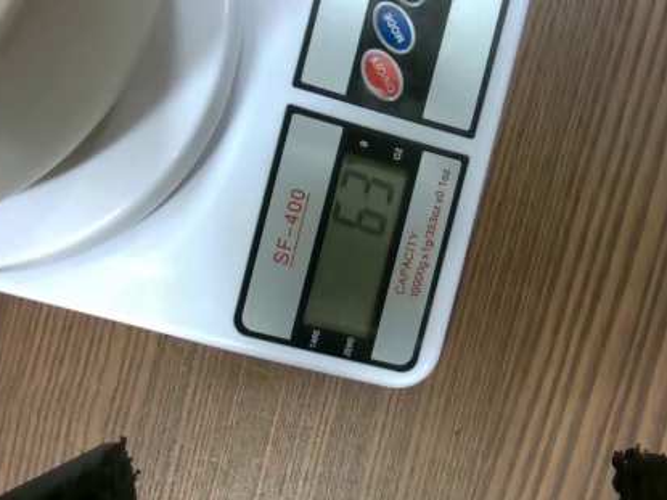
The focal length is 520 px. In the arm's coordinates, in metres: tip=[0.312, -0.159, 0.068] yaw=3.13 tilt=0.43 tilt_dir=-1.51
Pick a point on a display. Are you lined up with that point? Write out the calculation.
Display: at (357, 248)
Spot straight below the gripper: (394, 385)
Gap right in the picture ≈ -0.012 m
Gap up in the picture ≈ 0.045 m
Picture right, in the arm's axes = (cos(yaw), sin(yaw)) = (cos(3.13), sin(3.13)) = (-1.000, 0.012)
Picture up, in the arm's axes = (-sin(yaw), cos(yaw)) = (-0.012, -1.000)
Move = gap right × picture right + gap up × picture up = -0.012 × (-1.000, 0.012) + 0.045 × (-0.012, -1.000) = (0.011, -0.045) m
New position = tip + move = (0.312, -0.159) + (0.011, -0.045) = (0.323, -0.204) m
Distance to move = √(0.011² + (-0.045)²) = 0.046 m
Lined up (within 0.02 m)? 0.046 ≥ 0.02, so no
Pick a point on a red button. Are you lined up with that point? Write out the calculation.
Red button: at (381, 73)
Spot straight below the gripper: (394, 385)
Gap right in the picture ≈ -0.004 m
Gap up in the picture ≈ 0.096 m
Picture right, in the arm's axes = (cos(yaw), sin(yaw)) = (cos(3.13), sin(3.13)) = (-1.000, 0.012)
Picture up, in the arm's axes = (-sin(yaw), cos(yaw)) = (-0.012, -1.000)
Move = gap right × picture right + gap up × picture up = -0.004 × (-1.000, 0.012) + 0.096 × (-0.012, -1.000) = (0.003, -0.096) m
New position = tip + move = (0.312, -0.159) + (0.003, -0.096) = (0.315, -0.255) m
Distance to move = √(0.003² + (-0.096)²) = 0.096 m
Lined up (within 0.02 m)? 0.096 ≥ 0.02, so no
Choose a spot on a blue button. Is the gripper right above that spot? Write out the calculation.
Blue button: at (392, 23)
Spot straight below the gripper: (394, 385)
Gap right in the picture ≈ -0.001 m
Gap up in the picture ≈ 0.111 m
Picture right, in the arm's axes = (cos(yaw), sin(yaw)) = (cos(3.13), sin(3.13)) = (-1.000, 0.012)
Picture up, in the arm's axes = (-sin(yaw), cos(yaw)) = (-0.012, -1.000)
Move = gap right × picture right + gap up × picture up = -0.001 × (-1.000, 0.012) + 0.111 × (-0.012, -1.000) = (0.000, -0.111) m
New position = tip + move = (0.312, -0.159) + (0.000, -0.111) = (0.312, -0.270) m
Distance to move = √(0.000² + (-0.111)²) = 0.111 m
Lined up (within 0.02 m)? 0.111 ≥ 0.02, so no
